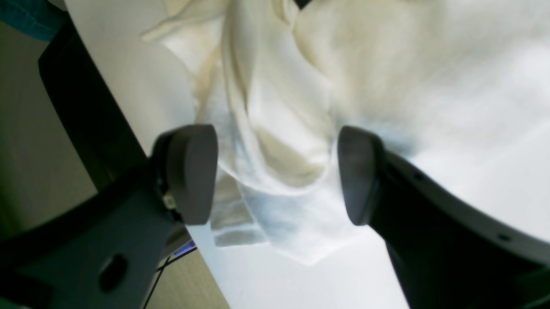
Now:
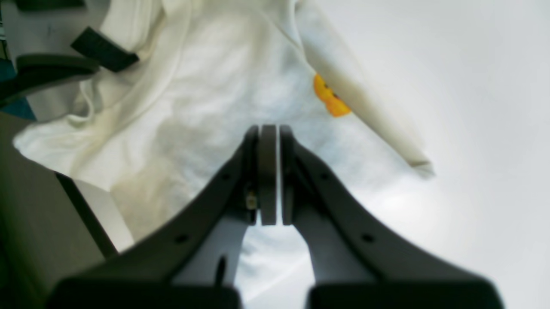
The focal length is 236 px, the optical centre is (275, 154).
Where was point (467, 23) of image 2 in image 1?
out of view
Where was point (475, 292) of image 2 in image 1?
on the gripper
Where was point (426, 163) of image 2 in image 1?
out of view
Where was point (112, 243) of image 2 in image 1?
[138, 139]
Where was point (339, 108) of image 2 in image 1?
out of view
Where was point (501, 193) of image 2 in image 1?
out of view
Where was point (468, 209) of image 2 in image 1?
out of view
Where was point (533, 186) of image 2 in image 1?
out of view
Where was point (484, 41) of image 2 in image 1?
out of view
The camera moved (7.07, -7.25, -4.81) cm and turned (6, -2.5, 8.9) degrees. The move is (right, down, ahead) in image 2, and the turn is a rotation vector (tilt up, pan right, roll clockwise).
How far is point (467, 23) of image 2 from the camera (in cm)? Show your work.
Same point in image 1: out of view, so can't triangulate
Depth by eye ≈ 13.5 cm
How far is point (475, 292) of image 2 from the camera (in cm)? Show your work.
Same point in image 1: it moves with the camera, so can't triangulate
Depth by eye ≈ 3.6 cm
